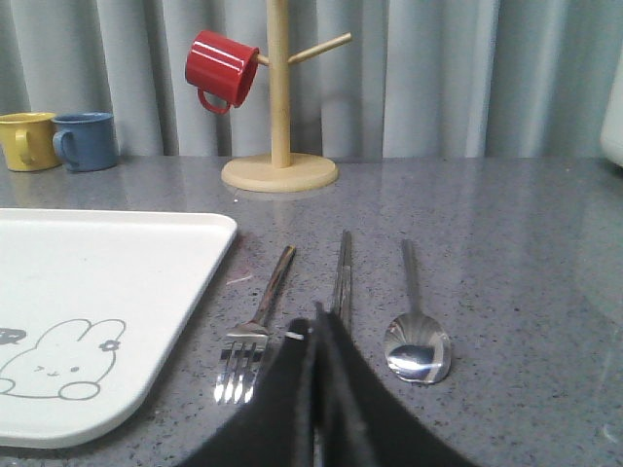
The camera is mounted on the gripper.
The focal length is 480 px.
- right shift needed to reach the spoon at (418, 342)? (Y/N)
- Y
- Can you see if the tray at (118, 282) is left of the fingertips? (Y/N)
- Y
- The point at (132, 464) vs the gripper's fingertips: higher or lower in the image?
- lower
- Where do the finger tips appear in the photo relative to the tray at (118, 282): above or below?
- below
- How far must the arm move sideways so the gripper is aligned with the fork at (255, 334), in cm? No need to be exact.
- 3cm to the left
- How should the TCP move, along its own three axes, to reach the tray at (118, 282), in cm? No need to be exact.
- 14cm to the left, 9cm down and 21cm forward
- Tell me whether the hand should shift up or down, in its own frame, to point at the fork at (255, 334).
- down
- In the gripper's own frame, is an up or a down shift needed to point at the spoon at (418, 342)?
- down
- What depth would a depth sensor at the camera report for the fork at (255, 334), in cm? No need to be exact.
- ~28cm
